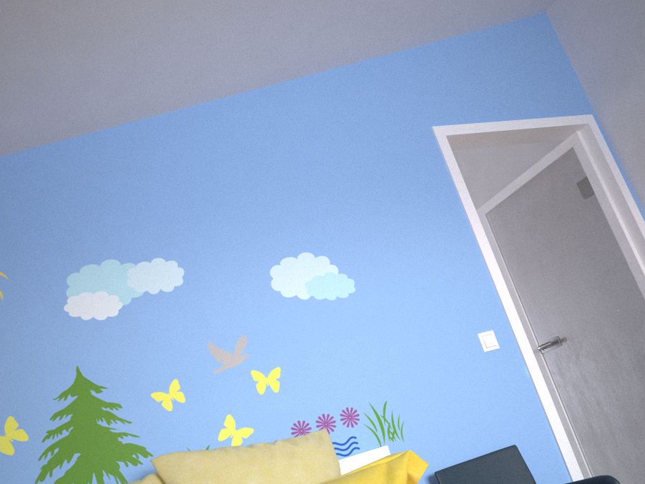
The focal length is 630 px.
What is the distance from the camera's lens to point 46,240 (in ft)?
7.23

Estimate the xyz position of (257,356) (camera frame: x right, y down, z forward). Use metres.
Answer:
(-0.23, 0.41, 2.28)

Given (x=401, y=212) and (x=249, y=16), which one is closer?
(x=249, y=16)

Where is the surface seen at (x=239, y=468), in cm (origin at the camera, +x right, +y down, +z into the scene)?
(-24, 64, 177)

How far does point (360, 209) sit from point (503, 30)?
1.53 metres

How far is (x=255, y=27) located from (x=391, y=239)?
998mm

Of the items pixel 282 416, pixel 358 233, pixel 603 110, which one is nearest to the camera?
pixel 282 416

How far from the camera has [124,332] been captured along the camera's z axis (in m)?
2.16

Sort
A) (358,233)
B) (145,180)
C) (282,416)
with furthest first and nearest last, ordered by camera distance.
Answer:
(358,233) > (145,180) > (282,416)

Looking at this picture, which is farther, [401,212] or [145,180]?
[401,212]

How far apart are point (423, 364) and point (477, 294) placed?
433 mm

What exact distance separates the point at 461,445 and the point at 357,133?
1399 mm

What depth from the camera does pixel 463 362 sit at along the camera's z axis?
8.35 feet

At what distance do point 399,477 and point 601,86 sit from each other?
104 inches

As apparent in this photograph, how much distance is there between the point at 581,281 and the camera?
3521 mm

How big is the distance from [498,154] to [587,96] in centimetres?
79

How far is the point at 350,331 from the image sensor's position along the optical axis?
8.01 ft

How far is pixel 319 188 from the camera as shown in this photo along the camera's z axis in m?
2.67

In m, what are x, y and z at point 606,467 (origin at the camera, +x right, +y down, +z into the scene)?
(1.59, 1.26, 3.49)

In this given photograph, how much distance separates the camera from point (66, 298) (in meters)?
2.14

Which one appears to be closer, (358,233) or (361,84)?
(358,233)

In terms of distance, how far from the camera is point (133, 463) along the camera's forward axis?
1.99 m

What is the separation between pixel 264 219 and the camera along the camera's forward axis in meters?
2.52
